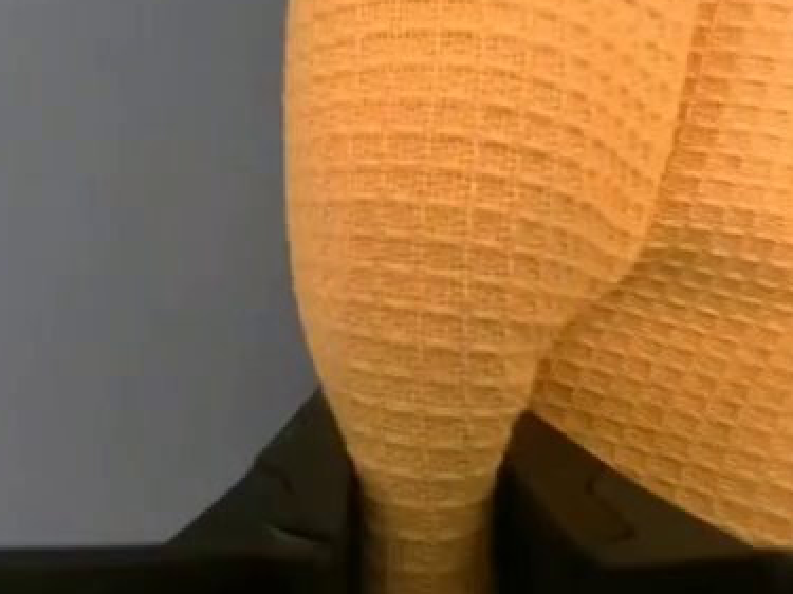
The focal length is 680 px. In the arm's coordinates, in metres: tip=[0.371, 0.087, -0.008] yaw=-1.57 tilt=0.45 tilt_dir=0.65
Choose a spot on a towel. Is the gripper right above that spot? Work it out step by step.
Towel: pixel (436, 457)
Spot straight below the gripper: (415, 402)
Error right in the image ≈ 0.009 m
Error up in the image ≈ 0.000 m
Image right, in the arm's axes = (cos(yaw), sin(yaw)) = (cos(-1.57), sin(-1.57)) = (0.001, -1.000)
Image up, in the arm's axes = (-sin(yaw), cos(yaw)) = (1.000, 0.001)
Move = error right × image right + error up × image up = 0.009 × (0.001, -1.000) + 0.000 × (1.000, 0.001) = (0.000, -0.009) m
Target = tip + move = (0.371, 0.087) + (0.000, -0.009) = (0.371, 0.078) m
Distance to move = √(0.000² + (-0.009)²) = 0.009 m
Lined up (within 0.02 m)? 0.009 < 0.02, so yes
